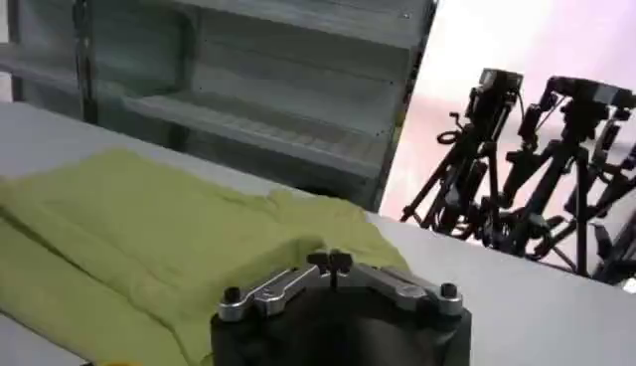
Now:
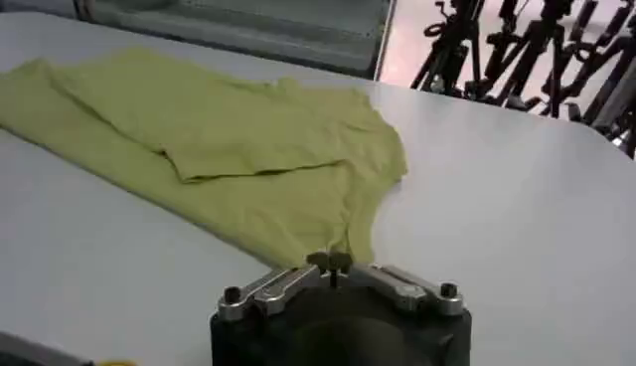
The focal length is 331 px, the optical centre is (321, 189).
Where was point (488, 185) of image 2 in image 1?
out of view
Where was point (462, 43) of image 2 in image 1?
[480, 160]
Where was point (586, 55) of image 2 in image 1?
[610, 176]
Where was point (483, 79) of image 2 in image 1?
[501, 194]
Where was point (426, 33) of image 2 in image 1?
[440, 140]
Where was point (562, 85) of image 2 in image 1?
[588, 203]
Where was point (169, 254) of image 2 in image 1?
out of view
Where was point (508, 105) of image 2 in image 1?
[529, 223]
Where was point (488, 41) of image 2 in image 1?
[507, 158]
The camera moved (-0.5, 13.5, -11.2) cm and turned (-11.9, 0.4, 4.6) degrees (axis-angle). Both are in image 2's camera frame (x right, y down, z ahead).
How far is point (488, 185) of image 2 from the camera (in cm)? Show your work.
In image 1: out of view, so can't triangulate
Depth ≈ 36.1 cm
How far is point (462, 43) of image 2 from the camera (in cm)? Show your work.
In image 1: (480, 160)
Lens distortion: small
Corrected for the turn = (480, 160) rotated by (11.9, -0.4, -4.6) degrees = (478, 75)
Disparity in y = 75 - 43 = 32 px
Pixels from centre = 75 - 189 = -114 px
Depth = (focal length * move down - pixels from centre * move ahead) / disparity = (331 * 13.5 - (-114) * (-11.2)) / 32 = (4468.5 - 1276.8) / 32 = 3191.7 / 32 = 99.7 cm
